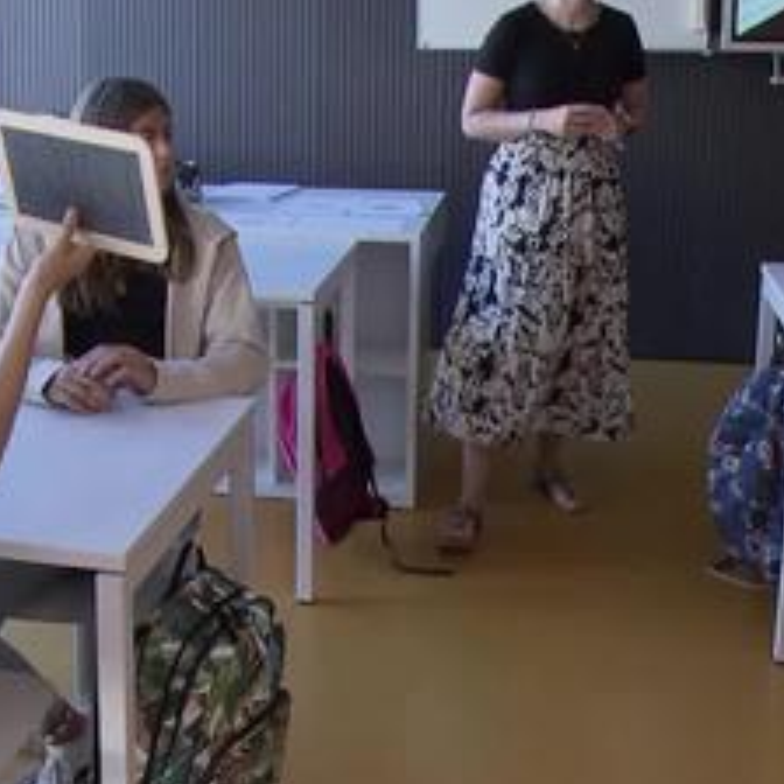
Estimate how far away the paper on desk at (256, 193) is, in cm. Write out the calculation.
Edge pixels: (199, 192), (300, 191)
Physical span ≈ 26.8 cm
Apparent span = √((300 − 199)² + (192 − 191)²) = 101 px
Focal length ≈ 1410 px
Depth = focal length × physical span / apparent span = 1410 × 26.8 / 101 = 374.1 cm
